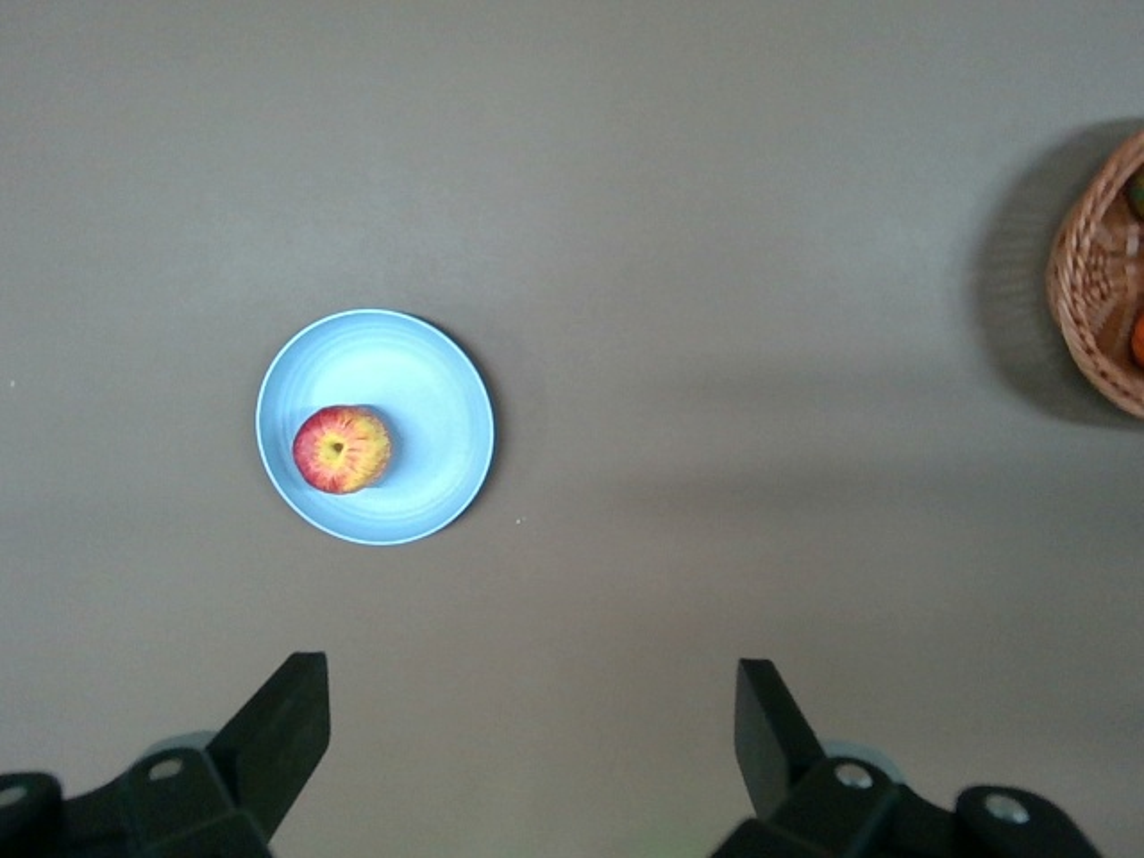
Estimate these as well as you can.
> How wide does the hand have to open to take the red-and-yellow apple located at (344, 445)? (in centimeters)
7.4 cm
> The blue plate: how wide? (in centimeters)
19.8 cm
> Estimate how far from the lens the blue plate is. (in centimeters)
58.2 cm
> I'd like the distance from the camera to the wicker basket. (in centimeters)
54.5 cm
